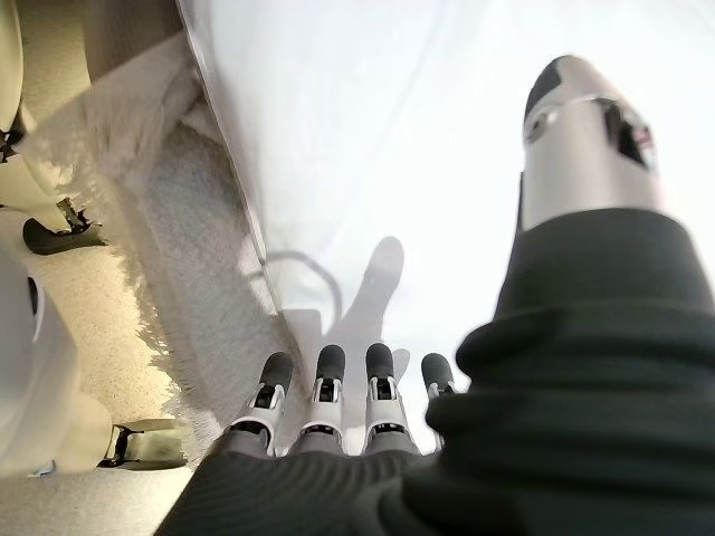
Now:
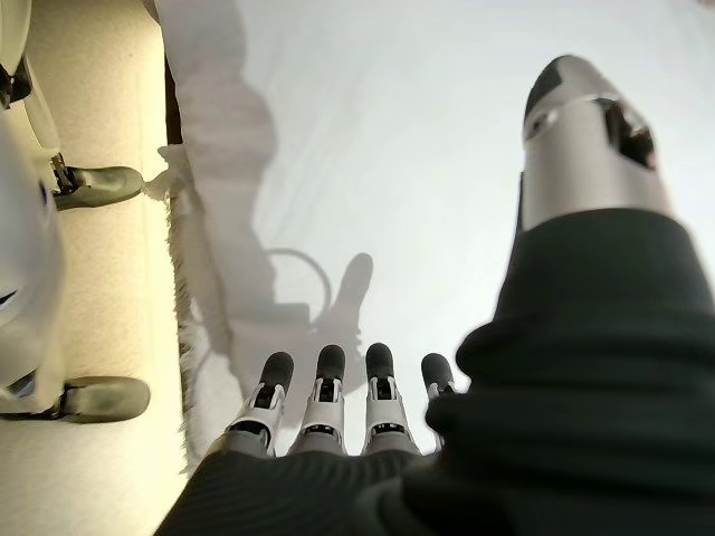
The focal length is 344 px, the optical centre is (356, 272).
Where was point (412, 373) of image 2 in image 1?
hidden
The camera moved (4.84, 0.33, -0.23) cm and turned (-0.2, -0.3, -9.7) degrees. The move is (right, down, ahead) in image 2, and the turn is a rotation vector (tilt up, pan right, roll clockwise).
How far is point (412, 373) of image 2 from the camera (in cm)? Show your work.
Same point in image 1: hidden, so can't triangulate
Depth by eye ≈ 22.5 cm
